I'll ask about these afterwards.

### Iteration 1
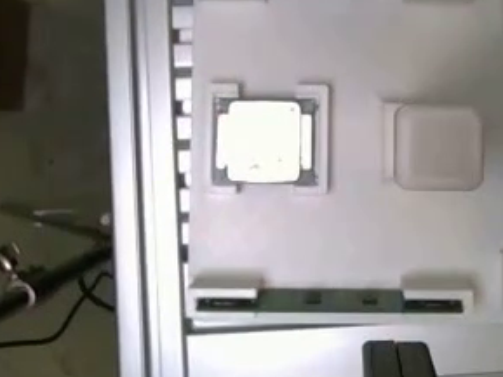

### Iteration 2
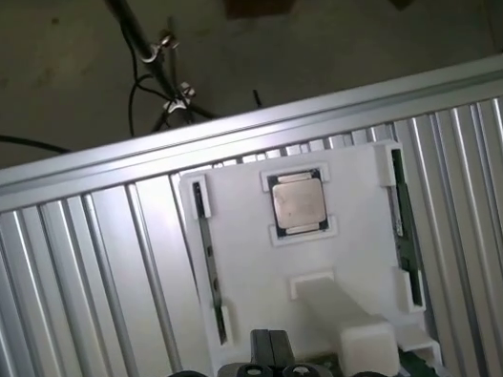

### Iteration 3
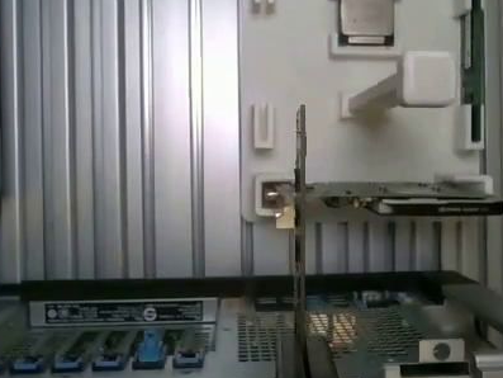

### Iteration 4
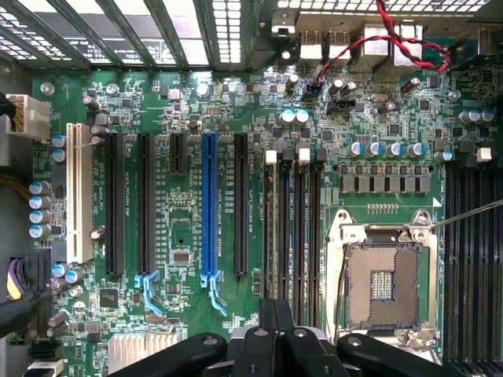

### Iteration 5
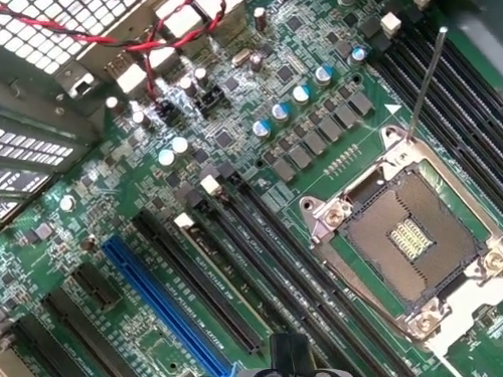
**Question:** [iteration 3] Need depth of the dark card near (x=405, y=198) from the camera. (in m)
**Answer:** The dark card near (x=405, y=198) sits about 0.332 m away.

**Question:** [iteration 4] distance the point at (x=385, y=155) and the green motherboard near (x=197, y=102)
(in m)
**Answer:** That's roughly 0.131 m.

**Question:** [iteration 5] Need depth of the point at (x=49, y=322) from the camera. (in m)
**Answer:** Estimated at 0.206 m.

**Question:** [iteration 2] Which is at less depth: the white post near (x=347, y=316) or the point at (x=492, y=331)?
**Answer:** The white post near (x=347, y=316) is nearer the lens.

